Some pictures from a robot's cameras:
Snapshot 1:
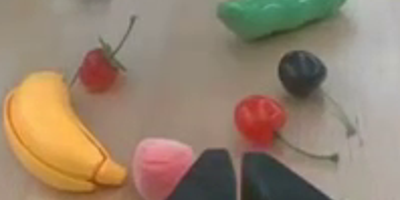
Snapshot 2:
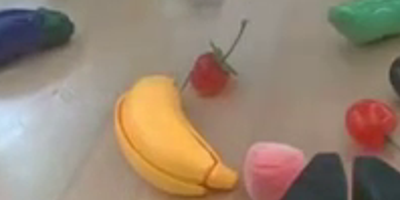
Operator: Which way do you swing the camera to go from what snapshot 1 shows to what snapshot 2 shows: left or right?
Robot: left
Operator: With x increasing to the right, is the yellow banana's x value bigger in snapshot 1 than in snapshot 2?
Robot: no
